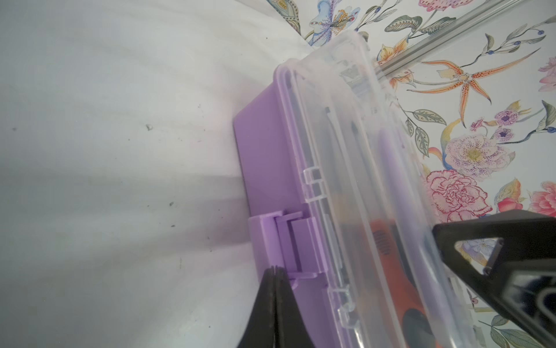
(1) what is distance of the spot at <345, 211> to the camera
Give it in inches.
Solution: 4.9 inches
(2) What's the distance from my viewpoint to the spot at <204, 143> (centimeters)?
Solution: 16.4 centimeters
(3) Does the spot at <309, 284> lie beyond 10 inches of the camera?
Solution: No
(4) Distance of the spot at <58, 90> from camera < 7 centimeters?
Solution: No
